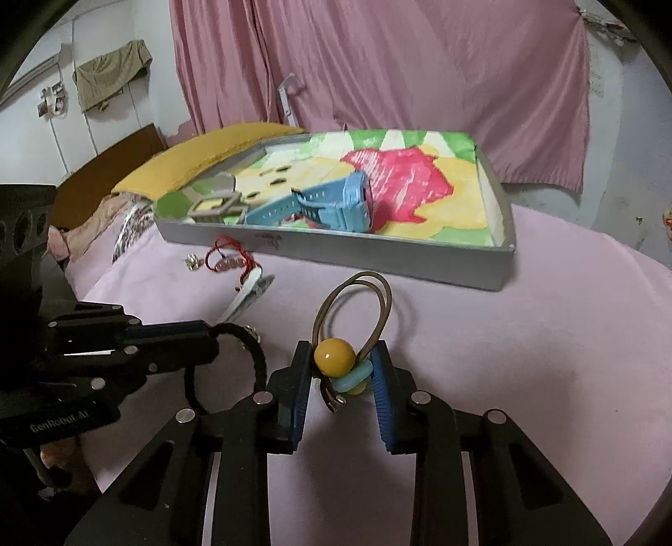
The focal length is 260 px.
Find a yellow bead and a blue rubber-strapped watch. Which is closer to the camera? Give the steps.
Yellow bead: pixel (334, 355), depth: about 10.8 cm
Blue rubber-strapped watch: pixel (341, 205), depth: about 17.8 cm
Comparison: 10.8 < 17.8
Closer: yellow bead
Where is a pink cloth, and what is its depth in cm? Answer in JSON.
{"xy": [402, 86], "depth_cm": 90.2}
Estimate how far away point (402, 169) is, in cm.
28.5
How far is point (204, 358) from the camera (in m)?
0.110
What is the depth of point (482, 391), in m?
0.109
